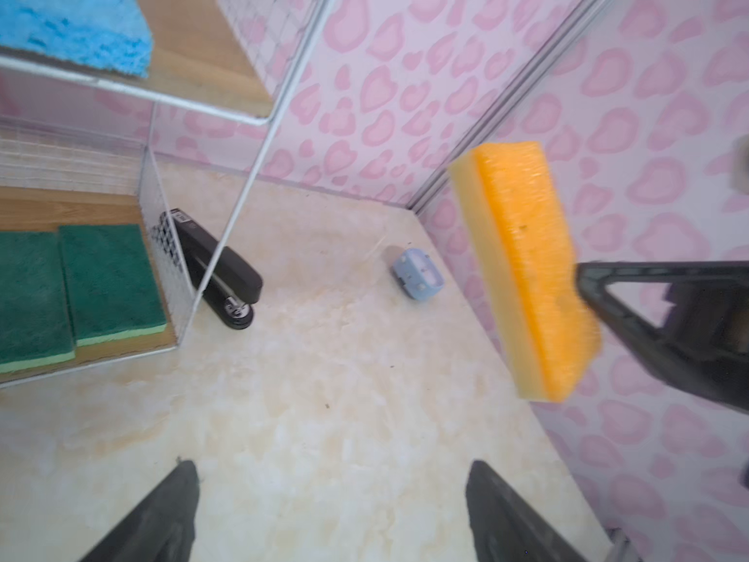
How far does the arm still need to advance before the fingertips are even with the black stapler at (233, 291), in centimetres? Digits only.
29.0
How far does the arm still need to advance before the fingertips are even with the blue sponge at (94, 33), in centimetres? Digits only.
7.5
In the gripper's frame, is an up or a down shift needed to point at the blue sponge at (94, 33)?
up
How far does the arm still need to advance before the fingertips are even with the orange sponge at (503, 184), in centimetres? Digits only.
9.5
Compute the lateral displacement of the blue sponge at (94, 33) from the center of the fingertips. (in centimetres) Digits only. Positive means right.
-7.8
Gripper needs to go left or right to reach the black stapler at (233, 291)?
left
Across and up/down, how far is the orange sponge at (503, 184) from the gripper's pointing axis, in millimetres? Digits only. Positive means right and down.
83, -62
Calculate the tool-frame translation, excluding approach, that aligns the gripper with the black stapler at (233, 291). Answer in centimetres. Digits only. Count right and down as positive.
-11.0, 8.6
